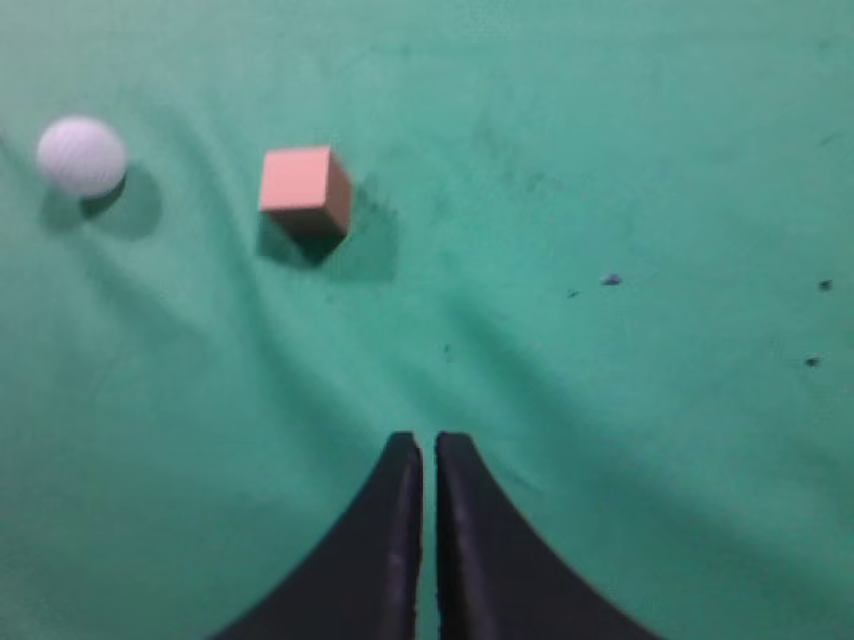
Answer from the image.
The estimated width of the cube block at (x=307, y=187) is 41 millimetres.
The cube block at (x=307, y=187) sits 282 millimetres from the camera.
